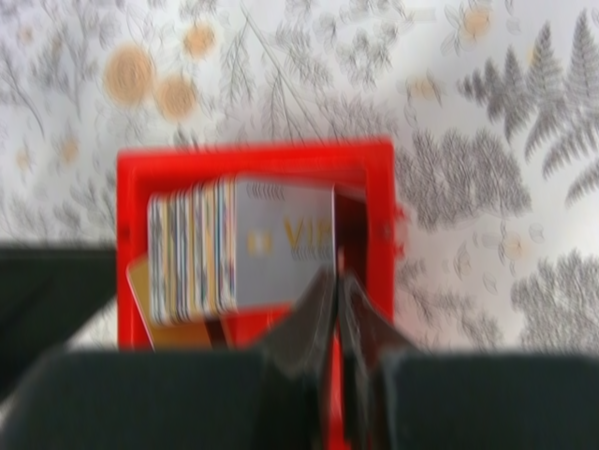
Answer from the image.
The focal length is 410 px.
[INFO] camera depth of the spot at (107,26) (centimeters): 28.6
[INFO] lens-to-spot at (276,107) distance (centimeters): 24.5
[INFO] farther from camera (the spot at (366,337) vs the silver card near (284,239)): silver card near (284,239)
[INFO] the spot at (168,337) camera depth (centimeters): 19.5
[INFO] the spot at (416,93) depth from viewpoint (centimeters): 21.8
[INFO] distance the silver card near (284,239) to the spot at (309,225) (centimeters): 1.4
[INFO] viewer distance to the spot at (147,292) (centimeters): 18.4
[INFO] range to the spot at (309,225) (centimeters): 18.4
